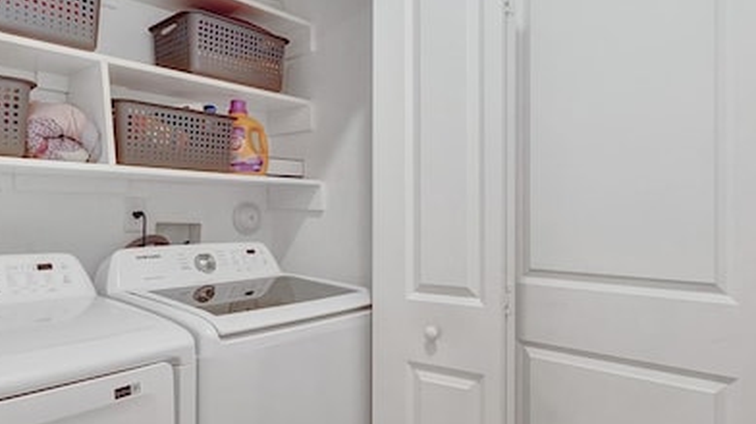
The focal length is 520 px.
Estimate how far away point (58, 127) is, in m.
1.49
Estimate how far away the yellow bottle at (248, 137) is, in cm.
193.2
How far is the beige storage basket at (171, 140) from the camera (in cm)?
168.9
